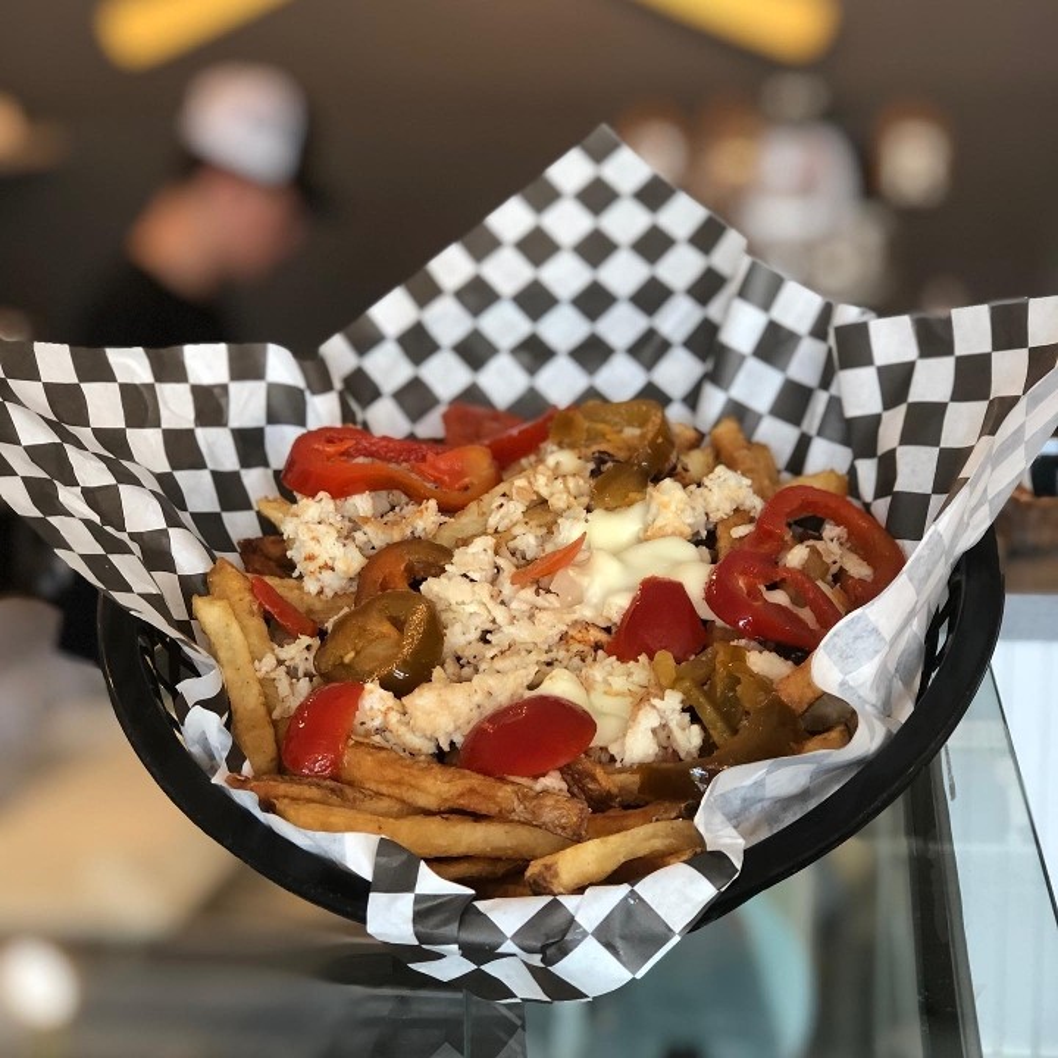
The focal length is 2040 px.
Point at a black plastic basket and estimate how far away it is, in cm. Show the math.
Position in the image: (767, 861)
Opposite edges: (150, 766), (966, 707)
Span in the image = sqrt((966 - 150)**2 + (766 - 707)**2) = 818 px
Physical span ~ 20.2 cm
Distance = focal length * physical span / span in the image = 2040 * 20.2 / 818 = 50.4 cm
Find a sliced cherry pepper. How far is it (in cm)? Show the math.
Position in the image: (388, 468)
Opposite edges: (287, 459), (498, 476)
Span in the image = sqrt((498 - 287)**2 + (476 - 459)**2) = 212 px
Physical span ~ 6.5 cm
Distance = focal length * physical span / span in the image = 2040 * 6.5 / 212 = 62.5 cm
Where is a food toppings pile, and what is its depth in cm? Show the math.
Position in the image: (535, 635)
Opposite edges: (229, 682), (888, 582)
Span in the image = sqrt((888 - 229)**2 + (682 - 582)**2) = 667 px
Physical span ~ 18.0 cm
Distance = focal length * physical span / span in the image = 2040 * 18.0 / 667 = 55.1 cm
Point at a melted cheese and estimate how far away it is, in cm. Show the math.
Position in the image: (629, 566)
Opposite edges: (556, 575), (707, 557)
Span in the image = sqrt((707 - 556)**2 + (575 - 557)**2) = 152 px
Physical span ~ 4.3 cm
Distance = focal length * physical span / span in the image = 2040 * 4.3 / 152 = 57.7 cm
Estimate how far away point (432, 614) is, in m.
0.544
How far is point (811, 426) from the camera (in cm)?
66.1
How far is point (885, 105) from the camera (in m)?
0.894
